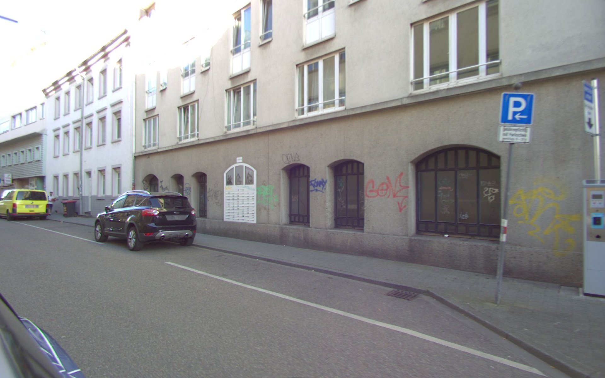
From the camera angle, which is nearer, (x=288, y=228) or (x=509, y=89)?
(x=509, y=89)

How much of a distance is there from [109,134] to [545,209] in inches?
800

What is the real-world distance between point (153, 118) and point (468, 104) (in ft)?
45.6

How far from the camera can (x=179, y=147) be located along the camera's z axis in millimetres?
13212

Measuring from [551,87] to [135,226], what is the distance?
9.52 meters

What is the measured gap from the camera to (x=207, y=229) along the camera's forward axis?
11.9 metres

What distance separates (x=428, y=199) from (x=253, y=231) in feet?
17.7

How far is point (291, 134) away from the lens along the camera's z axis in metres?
9.21

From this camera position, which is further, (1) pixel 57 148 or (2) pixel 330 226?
(1) pixel 57 148

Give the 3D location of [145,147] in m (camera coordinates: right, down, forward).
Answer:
(-7.72, -1.98, 15.94)

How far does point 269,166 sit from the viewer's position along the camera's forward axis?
9828 mm

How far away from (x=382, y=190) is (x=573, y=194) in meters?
3.35

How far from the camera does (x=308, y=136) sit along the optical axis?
8817 millimetres

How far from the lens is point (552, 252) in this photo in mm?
5317

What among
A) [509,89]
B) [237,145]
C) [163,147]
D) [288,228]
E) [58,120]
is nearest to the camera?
[509,89]

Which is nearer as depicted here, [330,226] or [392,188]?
[392,188]

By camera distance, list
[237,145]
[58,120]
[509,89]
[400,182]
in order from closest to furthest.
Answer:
1. [509,89]
2. [400,182]
3. [237,145]
4. [58,120]

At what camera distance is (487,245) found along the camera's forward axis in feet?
19.5

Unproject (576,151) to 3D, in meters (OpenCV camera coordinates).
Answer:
(4.55, -0.57, 5.14)

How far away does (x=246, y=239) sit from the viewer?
10.4m

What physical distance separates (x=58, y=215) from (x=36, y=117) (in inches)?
409

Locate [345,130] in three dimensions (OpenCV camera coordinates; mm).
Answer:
(1220, -1415, 8028)

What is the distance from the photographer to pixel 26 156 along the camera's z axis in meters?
27.9
